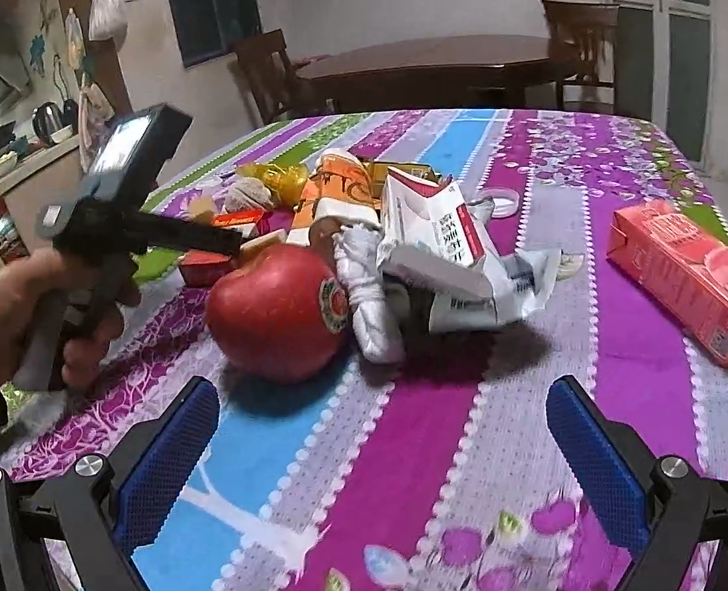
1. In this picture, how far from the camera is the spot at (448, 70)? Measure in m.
Estimated at 1.001 m.
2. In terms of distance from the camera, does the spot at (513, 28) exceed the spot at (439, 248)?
yes
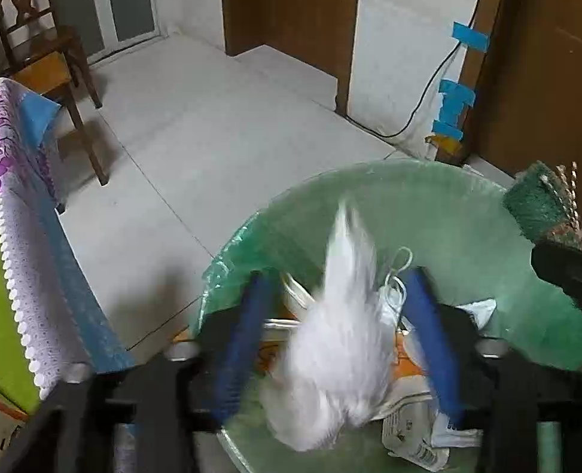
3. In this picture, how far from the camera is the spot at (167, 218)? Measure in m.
Estimated at 1.175 m.
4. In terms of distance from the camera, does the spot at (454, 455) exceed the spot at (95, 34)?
no
